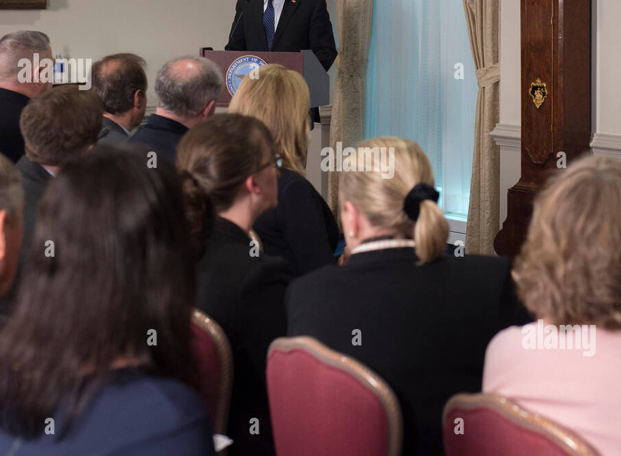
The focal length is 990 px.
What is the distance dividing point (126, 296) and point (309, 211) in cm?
183

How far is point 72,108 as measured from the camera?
3.10 m

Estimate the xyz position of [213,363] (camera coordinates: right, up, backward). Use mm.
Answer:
(-201, -282, -2084)

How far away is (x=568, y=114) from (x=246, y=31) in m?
2.55

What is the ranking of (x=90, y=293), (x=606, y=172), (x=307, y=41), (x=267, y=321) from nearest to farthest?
(x=90, y=293) < (x=606, y=172) < (x=267, y=321) < (x=307, y=41)

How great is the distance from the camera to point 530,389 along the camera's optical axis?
1656 millimetres

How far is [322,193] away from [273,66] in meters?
4.08

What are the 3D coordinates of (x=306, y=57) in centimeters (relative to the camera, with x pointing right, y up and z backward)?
(-3, 99, -571)

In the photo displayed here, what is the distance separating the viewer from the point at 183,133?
12.2ft

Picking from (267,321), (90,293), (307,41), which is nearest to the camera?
(90,293)

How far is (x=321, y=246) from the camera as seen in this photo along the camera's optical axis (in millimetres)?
3014

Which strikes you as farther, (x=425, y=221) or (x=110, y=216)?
(x=425, y=221)

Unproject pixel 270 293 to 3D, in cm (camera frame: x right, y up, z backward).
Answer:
(-9, -15, -230)

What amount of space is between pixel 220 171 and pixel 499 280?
2.58 feet

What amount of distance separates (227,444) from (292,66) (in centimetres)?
399

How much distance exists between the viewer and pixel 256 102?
3.27m

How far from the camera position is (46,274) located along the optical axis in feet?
4.16

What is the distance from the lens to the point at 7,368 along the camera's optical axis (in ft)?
4.18

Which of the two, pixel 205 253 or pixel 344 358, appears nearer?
pixel 344 358

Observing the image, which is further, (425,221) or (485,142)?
(485,142)

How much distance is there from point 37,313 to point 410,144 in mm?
1160

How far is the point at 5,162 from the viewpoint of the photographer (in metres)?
1.81

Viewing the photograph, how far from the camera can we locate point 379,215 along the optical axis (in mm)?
2128
